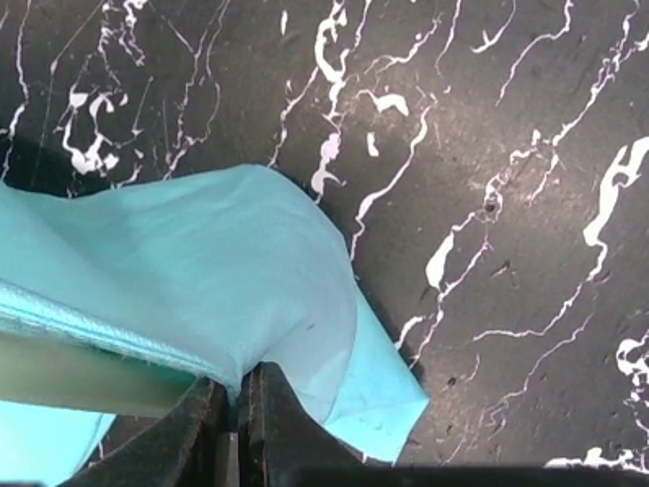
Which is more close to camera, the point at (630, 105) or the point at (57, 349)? The point at (57, 349) is in front.
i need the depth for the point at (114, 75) The depth is 31.3 cm.
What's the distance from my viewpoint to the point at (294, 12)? Estimated at 30.3 cm.
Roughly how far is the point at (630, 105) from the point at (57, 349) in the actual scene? About 26.7 cm apart.
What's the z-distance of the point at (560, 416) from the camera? 31.9 cm from the camera.
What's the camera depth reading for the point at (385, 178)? About 31.0 cm from the camera.
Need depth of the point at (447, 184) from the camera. The camera is 30.8 cm from the point at (447, 184).
